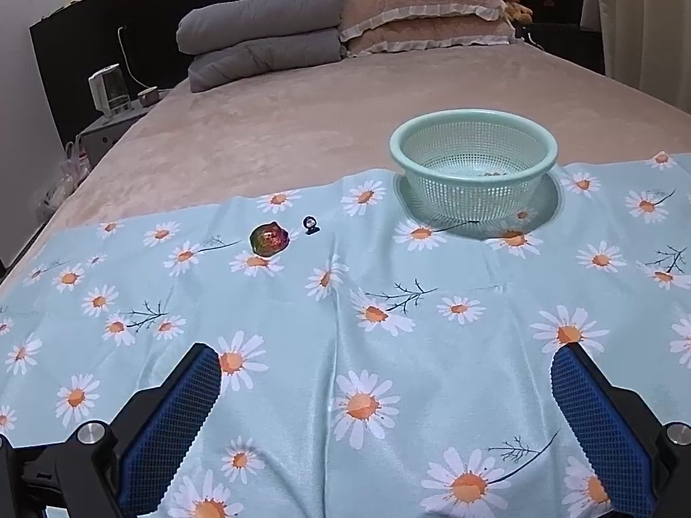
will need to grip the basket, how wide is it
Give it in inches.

6.8

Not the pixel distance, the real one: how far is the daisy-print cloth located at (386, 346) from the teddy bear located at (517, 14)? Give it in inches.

72.4

